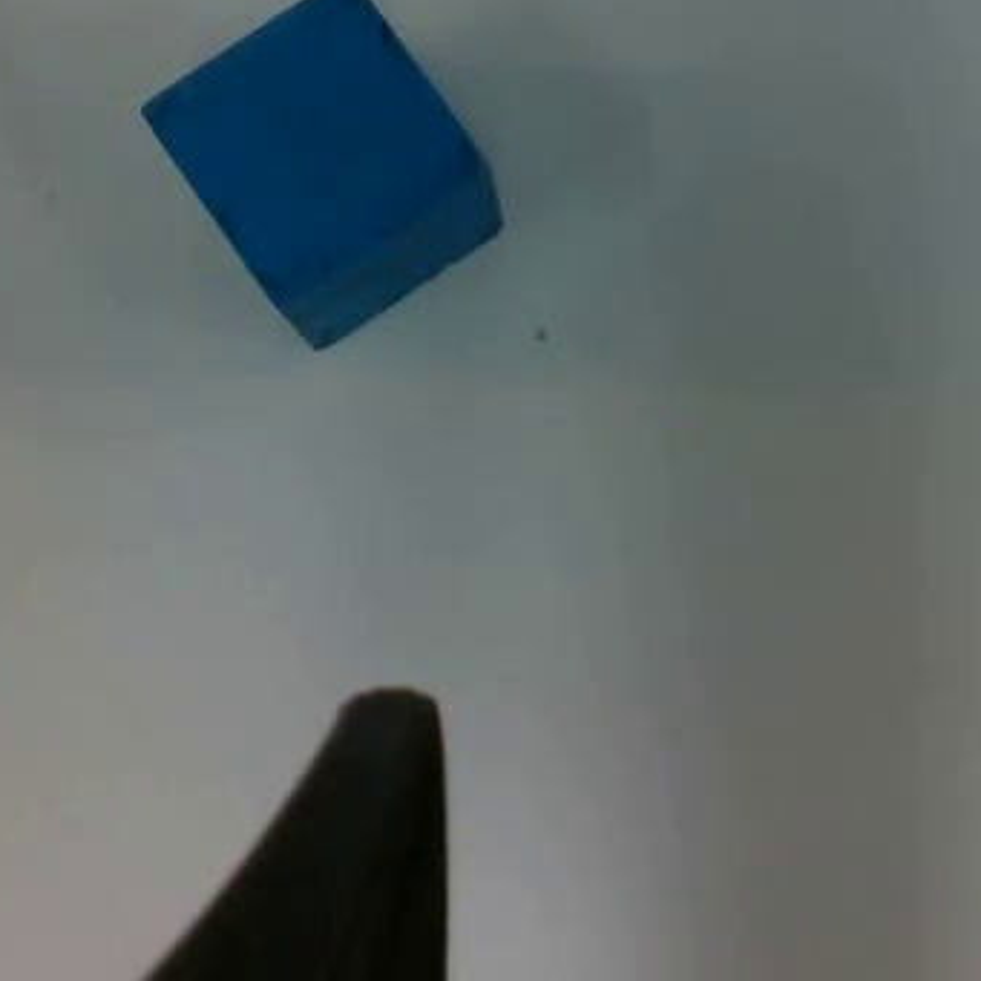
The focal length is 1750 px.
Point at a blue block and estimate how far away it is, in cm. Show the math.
Pixel: (343, 182)
Edge pixels: (247, 38), (413, 287)
Apparent span = √((413 - 247)² + (287 - 38)²) = 299 px
Physical span ≈ 6.2 cm
Depth = focal length · physical span / apparent span = 1750 · 6.2 / 299 = 36.3 cm
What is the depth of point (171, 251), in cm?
38.3
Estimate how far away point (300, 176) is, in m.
0.332
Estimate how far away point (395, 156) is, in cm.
33.1
